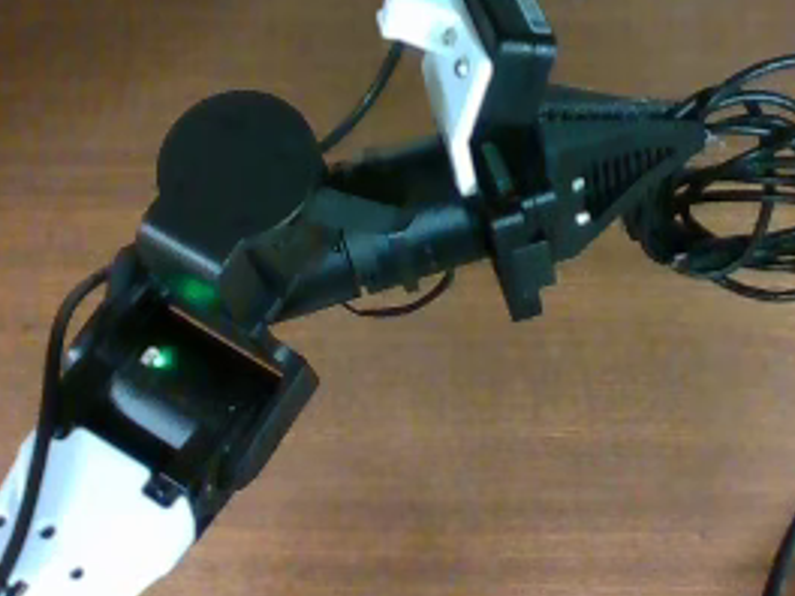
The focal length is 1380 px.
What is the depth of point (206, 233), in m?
0.467
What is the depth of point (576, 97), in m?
0.567
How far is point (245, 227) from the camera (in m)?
0.468
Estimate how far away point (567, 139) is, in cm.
54.3
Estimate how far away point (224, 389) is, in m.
0.519
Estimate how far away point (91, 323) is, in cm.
54.2
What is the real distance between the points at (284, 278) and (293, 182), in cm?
5.6
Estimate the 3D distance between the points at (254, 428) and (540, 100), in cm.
17.1
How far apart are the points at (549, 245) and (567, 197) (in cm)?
2.1
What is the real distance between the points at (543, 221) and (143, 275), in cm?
16.1
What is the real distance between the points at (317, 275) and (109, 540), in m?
0.125
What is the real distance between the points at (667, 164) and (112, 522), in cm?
26.0
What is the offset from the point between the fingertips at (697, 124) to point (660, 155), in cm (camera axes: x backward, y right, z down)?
0.4, -1.6, 1.3
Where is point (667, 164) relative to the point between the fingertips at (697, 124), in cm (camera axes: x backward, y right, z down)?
0.0, -1.3, 1.7
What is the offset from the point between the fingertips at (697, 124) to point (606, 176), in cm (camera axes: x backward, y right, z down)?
-1.1, -3.7, 2.2
